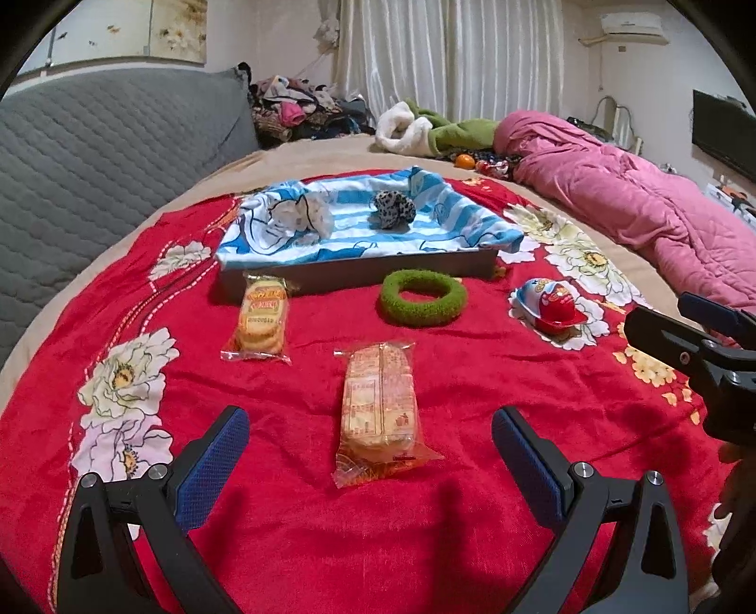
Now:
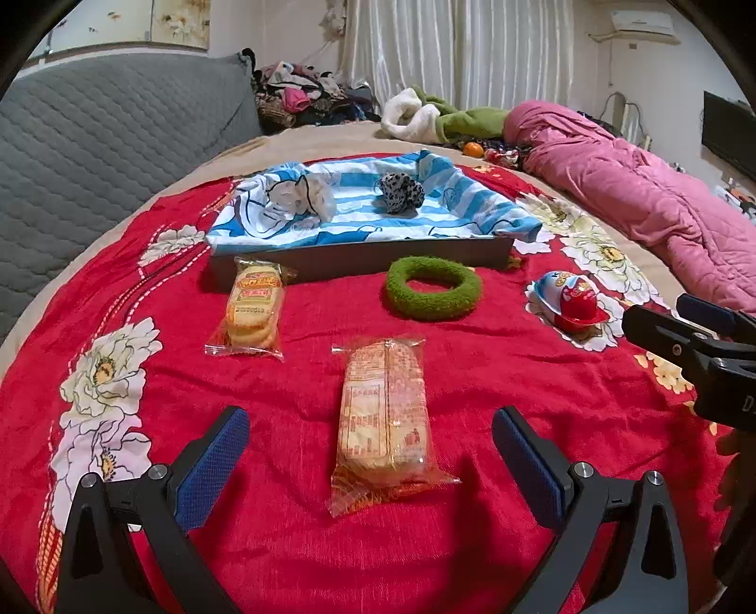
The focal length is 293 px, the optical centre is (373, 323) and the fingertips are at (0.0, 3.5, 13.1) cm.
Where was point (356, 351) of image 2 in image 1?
[355, 353]
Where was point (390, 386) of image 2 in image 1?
[384, 381]
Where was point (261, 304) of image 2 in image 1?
[269, 315]
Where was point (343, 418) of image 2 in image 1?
[345, 407]
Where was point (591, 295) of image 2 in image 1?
[568, 299]
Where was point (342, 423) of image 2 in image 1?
[344, 411]
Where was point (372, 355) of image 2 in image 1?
[368, 356]
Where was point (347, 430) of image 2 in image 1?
[348, 416]
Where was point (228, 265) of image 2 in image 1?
[237, 280]
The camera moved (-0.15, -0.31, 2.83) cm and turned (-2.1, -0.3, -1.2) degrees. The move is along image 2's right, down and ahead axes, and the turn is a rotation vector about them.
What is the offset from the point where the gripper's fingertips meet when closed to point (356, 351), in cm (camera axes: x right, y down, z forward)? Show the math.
In image 1: (355, 353)
Lens distortion: small
Without the rotation = (355, 353) rotated by (2.1, 0.3, 1.2) degrees = (356, 342)
Parallax in y = 342 - 351 = -9 px, too small to triangulate
Depth by eye: about 15.8 cm
Right of the camera = (x - centre x) * depth / focal length = (356 - 373) * 15.8 / 293 = -0.9 cm
Down from the camera = (y - centre y) * depth / focal length = (351 - 323) * 15.8 / 293 = 1.5 cm
From the fingertips = (right, down, depth) - fingertips = (-0.9, 1.5, 15.8) - (0.0, 3.5, 13.1) = (-0.9, -2.0, 2.7) cm
Between the fingers? no
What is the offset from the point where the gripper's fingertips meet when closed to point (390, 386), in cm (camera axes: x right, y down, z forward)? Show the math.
In image 1: (384, 381)
Lens distortion: small
Without the rotation = (384, 381) rotated by (2.1, 0.3, 1.2) degrees = (384, 370)
Parallax in y = 370 - 386 = -16 px
Pixels from centre = 370 - 323 = 47 px
Depth = (focal length * move down - pixels from centre * move ahead) / parallax = (293 * (-0.31) - 47 * 2.83) / (-16) = (-90.83 - 133.01) / (-16) = -223.84 / (-16) = 14.0 cm
Right of the camera = (x - centre x) * depth / focal length = (390 - 373) * 14.0 / 293 = 0.8 cm
Down from the camera = (y - centre y) * depth / focal length = (386 - 323) * 14.0 / 293 = 3.0 cm
From the fingertips = (right, down, depth) - fingertips = (0.8, 3.0, 14.0) - (0.0, 3.5, 13.1) = (0.8, -0.5, 0.9) cm
Between the fingers? maybe
